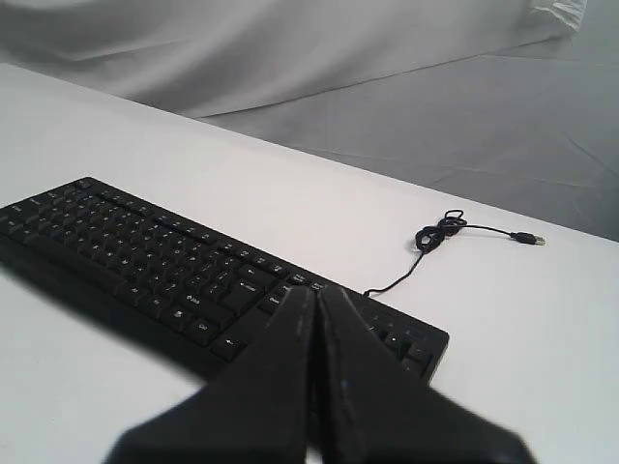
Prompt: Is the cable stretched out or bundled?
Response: The cable is partly bundled up, with its plug end sticking out.

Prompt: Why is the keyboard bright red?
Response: The keyboard isn't red; it is black.

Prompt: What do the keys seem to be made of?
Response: Plastic

Prompt: What's the camera-distance offset of pixel x=267, y=69 beyond the keyboard @ x=173, y=266 in cm? No need to be exact. Spell it out.
Response: seventy-one centimetres

Prompt: Measure how far pixel x=147, y=16 and the keyboard @ x=173, y=266 are from each other. Give it in cm. No need to be exact. Spell it out.
Response: ninety centimetres

